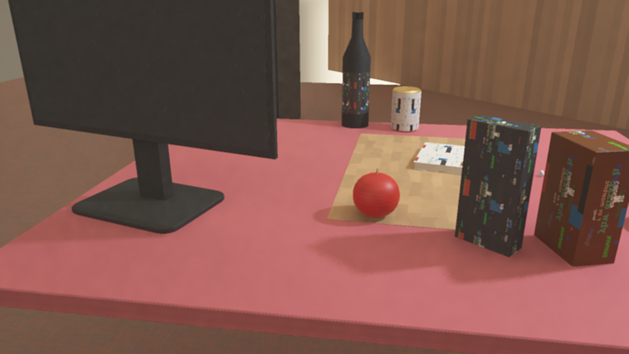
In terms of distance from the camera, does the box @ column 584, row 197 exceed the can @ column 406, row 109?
no
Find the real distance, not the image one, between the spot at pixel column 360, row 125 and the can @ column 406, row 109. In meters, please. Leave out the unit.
0.134
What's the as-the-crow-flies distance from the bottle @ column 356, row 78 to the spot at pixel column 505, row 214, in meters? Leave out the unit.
0.709
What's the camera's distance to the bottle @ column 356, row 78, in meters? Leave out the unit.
1.302
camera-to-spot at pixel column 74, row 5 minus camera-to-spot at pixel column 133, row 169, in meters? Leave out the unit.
-0.255
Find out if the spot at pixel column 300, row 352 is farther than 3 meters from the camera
no
